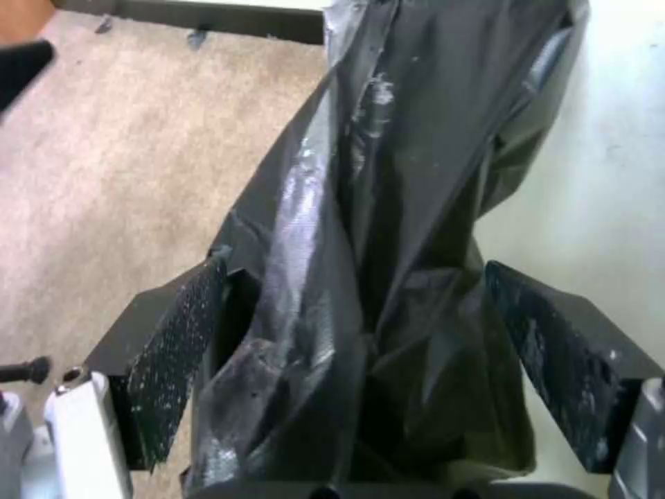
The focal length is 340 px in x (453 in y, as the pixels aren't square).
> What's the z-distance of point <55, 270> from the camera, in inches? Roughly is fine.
27
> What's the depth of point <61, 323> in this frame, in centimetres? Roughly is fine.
62
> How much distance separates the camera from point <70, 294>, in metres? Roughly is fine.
0.65
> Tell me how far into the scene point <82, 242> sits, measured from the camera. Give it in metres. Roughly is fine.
0.70
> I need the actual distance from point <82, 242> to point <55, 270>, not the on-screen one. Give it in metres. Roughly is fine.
0.07
